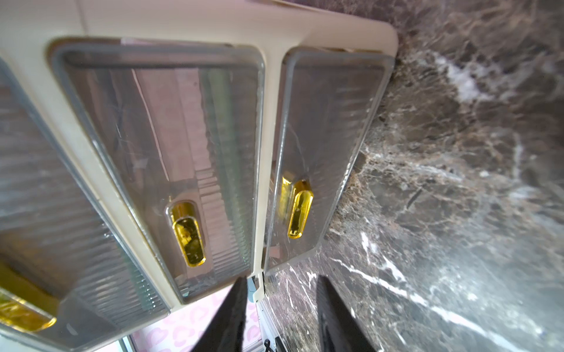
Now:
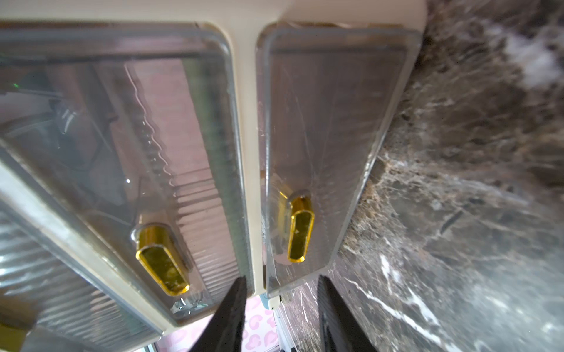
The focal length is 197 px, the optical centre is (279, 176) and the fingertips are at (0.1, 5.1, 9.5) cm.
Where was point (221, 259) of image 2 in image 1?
[229, 238]
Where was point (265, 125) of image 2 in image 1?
[283, 120]
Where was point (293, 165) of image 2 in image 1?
[296, 156]
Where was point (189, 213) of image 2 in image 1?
[208, 194]
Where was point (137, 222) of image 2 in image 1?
[168, 200]
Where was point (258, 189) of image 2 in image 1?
[269, 174]
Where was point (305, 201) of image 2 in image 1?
[306, 183]
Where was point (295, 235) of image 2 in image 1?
[296, 212]
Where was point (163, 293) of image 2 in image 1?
[182, 266]
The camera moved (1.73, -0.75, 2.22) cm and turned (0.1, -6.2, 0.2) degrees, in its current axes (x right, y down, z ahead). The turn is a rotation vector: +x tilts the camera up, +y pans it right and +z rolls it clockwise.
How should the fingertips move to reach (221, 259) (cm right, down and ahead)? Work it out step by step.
Same point in image 1: (229, 238)
Lens distortion: small
Corrected for the turn = (229, 238) rotated by (-0.1, 6.2, -0.2) degrees = (251, 237)
Parallax in x = 251 - 221 = 30 px
Pixels from centre = 251 - 279 = -28 px
Depth = (focal length * move right - pixels from centre * move ahead) / parallax = (197 * 1.73 - (-28) * 2.22) / 30 = (340.81 - (-62.16)) / 30 = 402.97 / 30 = 13.4 cm
Right of the camera: about -4.0 cm
Down from the camera: about 5.2 cm
Offset = (right, down, depth) - fingertips = (-4.0, 5.2, 13.4) - (0.1, 5.1, 9.5) = (-4.1, 0.1, 3.9) cm
Between the fingers? no
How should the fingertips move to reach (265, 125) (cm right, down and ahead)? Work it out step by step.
Same point in image 1: (283, 120)
Lens distortion: small
Corrected for the turn = (283, 120) rotated by (-0.1, 6.2, -0.2) degrees = (304, 120)
Parallax in x = 304 - 265 = 39 px
Pixels from centre = 304 - 279 = 25 px
Depth = (focal length * move right - pixels from centre * move ahead) / parallax = (197 * 1.73 - 25 * 2.22) / 39 = (340.81 - 55.5) / 39 = 285.31 / 39 = 7.3 cm
Right of the camera = (x - centre x) * depth / focal length = (265 - 279) * 7.3 / 197 = -0.5 cm
Down from the camera = (y - centre y) * depth / focal length = (125 - 176) * 7.3 / 197 = -1.9 cm
Offset = (right, down, depth) - fingertips = (-0.5, -1.9, 7.3) - (0.1, 5.1, 9.5) = (-0.6, -7.0, -2.2) cm
Between the fingers? no
